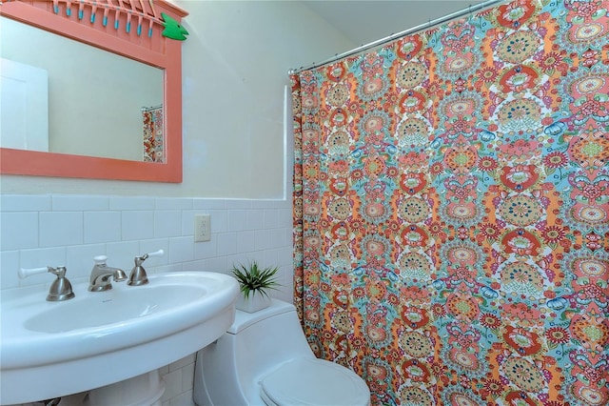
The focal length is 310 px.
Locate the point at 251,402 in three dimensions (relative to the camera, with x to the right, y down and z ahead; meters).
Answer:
(-0.19, 0.73, 1.13)

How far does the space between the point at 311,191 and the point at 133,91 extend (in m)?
0.91

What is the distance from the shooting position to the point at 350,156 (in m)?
1.50

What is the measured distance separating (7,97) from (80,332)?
2.49 feet

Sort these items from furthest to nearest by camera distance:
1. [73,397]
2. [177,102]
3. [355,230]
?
[355,230] → [177,102] → [73,397]

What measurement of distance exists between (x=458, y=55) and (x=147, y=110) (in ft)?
3.91

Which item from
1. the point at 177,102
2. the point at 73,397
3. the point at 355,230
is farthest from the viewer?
the point at 355,230

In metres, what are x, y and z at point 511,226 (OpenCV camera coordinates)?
(0.72, 0.08, 1.08)

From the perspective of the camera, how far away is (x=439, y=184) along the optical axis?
1219 millimetres

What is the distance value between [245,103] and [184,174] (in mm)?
493

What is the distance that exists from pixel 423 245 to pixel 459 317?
0.98 ft

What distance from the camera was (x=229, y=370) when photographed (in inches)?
45.4

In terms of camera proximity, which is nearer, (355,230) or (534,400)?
(534,400)

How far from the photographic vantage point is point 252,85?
155 centimetres

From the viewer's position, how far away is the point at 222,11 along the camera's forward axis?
4.65 feet

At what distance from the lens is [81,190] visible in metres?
1.00

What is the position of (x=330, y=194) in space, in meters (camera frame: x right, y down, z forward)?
(0.13, -0.04, 1.57)

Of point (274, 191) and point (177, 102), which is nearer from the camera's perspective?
point (177, 102)

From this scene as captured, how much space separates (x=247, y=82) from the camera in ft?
5.01

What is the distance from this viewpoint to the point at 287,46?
174cm

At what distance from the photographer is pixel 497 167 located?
1100mm

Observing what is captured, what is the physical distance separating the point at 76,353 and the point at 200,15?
1.32 meters
